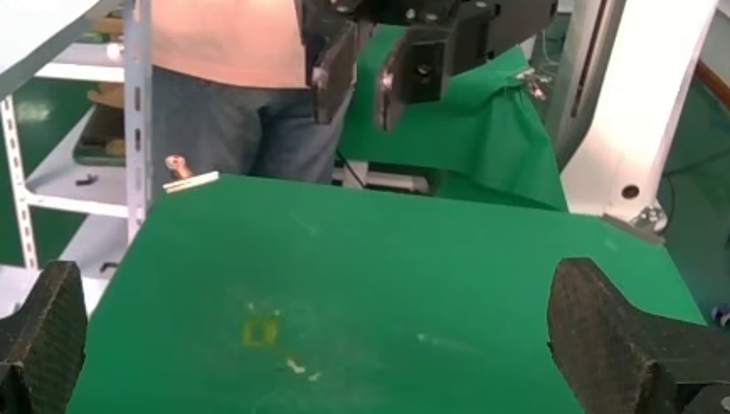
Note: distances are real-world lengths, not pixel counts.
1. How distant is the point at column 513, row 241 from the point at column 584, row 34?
It comes to 1.4 m.
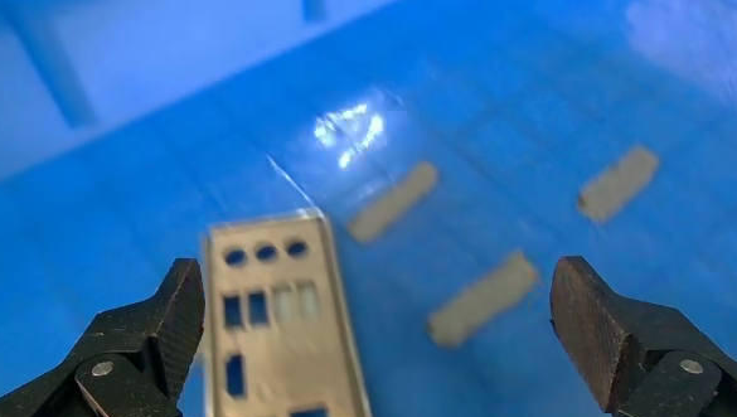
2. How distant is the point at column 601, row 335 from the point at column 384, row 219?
It comes to 0.1 m.
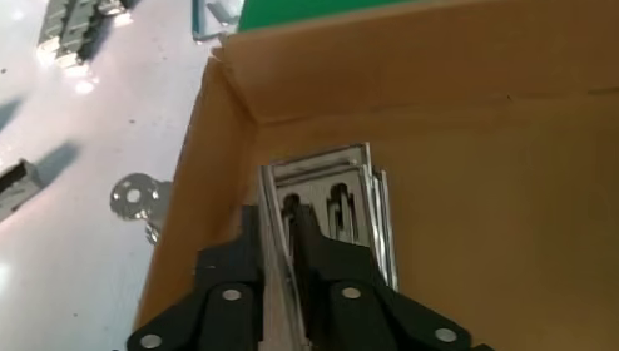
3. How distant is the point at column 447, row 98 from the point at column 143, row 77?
It comes to 0.3 m.
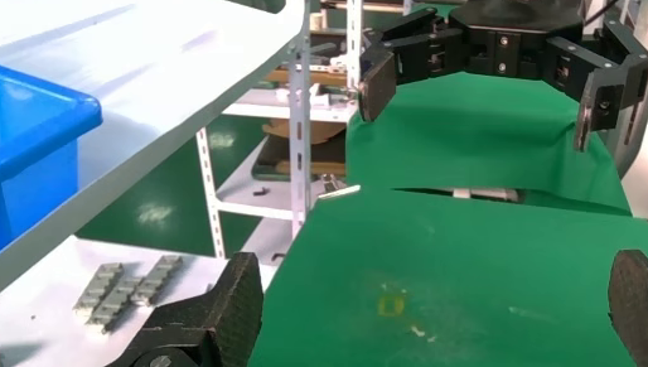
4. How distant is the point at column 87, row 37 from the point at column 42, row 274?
It comes to 0.5 m.
